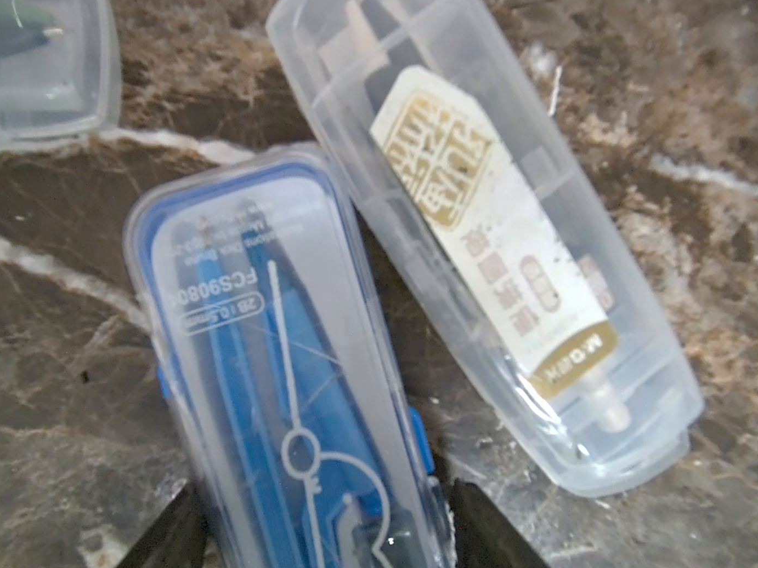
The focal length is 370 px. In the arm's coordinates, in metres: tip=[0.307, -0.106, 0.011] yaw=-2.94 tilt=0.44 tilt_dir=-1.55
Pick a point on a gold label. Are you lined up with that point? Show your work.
Gold label: at (488, 252)
Where the gripper would land: (327, 504)
Error right in the picture ~ 0.034 m
Error up in the picture ~ 0.059 m
Picture right, in the arm's axes = (cos(yaw), sin(yaw)) = (cos(-2.94), sin(-2.94)) = (-0.980, -0.200)
Picture up, in the arm's axes = (-sin(yaw), cos(yaw)) = (0.200, -0.980)
Move = error right * picture right + error up * picture up = 0.034 * (-0.980, -0.200) + 0.059 * (0.200, -0.980) = (-0.022, -0.065) m
Target = tip + move = (0.307, -0.106) + (-0.022, -0.065) = (0.285, -0.171) m
Distance to move = sqrt((-0.022)**2 + (-0.065)**2) = 0.069 m
Lined up (within 0.02 m)? 0.069 >= 0.02, so no
